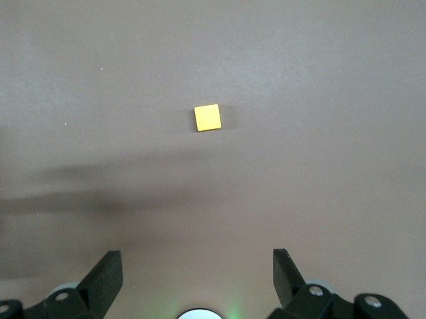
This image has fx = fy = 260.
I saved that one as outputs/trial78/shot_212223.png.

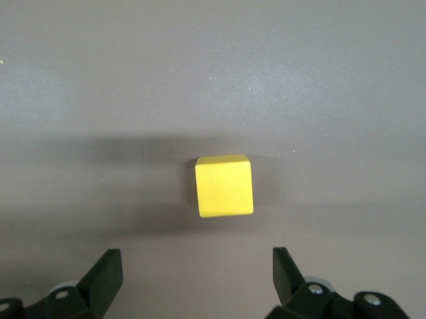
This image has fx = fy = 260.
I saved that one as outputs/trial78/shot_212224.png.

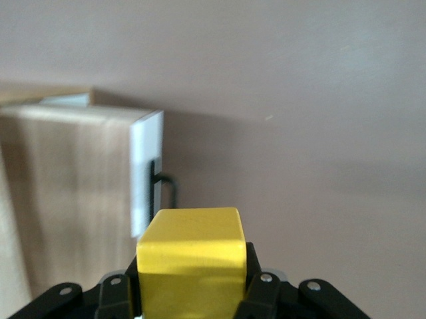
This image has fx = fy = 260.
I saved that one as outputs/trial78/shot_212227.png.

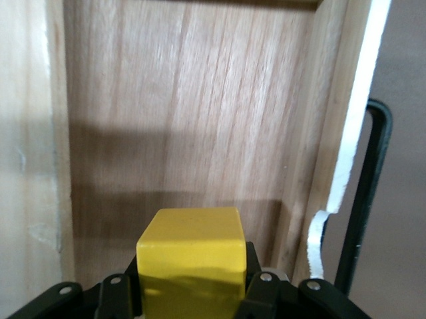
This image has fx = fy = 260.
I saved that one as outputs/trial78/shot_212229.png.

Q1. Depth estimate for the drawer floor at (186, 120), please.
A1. 8.2 inches

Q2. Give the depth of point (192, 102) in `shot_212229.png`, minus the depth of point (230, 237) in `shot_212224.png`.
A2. -3.2 inches

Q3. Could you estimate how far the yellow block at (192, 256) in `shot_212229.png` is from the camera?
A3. 4.5 inches

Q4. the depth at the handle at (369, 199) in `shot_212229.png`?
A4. 6.8 inches

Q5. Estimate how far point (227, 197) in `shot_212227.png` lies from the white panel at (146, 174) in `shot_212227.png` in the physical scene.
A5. 8.3 inches

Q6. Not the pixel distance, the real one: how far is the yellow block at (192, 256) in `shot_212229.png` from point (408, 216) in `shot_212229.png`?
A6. 12.6 inches

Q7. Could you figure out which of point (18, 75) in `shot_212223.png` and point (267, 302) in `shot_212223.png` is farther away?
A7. Point (267, 302) in `shot_212223.png`

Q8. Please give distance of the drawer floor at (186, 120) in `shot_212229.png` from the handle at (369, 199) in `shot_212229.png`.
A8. 5.7 inches

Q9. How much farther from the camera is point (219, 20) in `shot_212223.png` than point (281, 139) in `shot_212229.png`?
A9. 13.2 inches

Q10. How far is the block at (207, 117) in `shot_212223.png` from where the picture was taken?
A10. 21.0 inches

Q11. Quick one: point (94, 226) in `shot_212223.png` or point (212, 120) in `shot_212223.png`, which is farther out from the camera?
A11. Point (94, 226) in `shot_212223.png`

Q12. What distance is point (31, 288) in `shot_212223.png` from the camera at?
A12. 25.9 inches

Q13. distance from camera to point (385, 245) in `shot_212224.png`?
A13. 11.3 inches

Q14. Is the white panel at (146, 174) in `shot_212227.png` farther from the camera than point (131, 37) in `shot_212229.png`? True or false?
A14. True

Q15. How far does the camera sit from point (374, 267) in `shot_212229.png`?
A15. 13.0 inches

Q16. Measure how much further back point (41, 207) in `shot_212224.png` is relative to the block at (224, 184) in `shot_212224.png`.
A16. 2.2 inches

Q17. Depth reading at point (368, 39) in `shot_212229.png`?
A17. 4.9 inches

